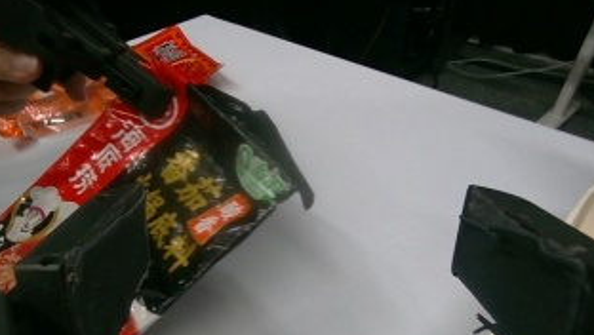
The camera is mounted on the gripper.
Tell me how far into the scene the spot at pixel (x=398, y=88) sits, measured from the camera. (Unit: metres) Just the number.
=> 0.50
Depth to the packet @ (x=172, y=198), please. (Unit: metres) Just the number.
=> 0.21
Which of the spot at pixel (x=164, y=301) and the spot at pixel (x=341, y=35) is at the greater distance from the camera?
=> spot at pixel (x=341, y=35)
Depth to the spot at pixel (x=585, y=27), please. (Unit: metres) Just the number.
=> 1.88
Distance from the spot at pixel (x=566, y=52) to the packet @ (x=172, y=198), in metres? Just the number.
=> 2.22
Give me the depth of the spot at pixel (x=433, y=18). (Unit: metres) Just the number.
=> 1.75
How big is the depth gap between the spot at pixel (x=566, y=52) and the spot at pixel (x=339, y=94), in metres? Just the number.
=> 1.48
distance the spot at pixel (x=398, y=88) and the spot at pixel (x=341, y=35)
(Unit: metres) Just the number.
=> 1.20
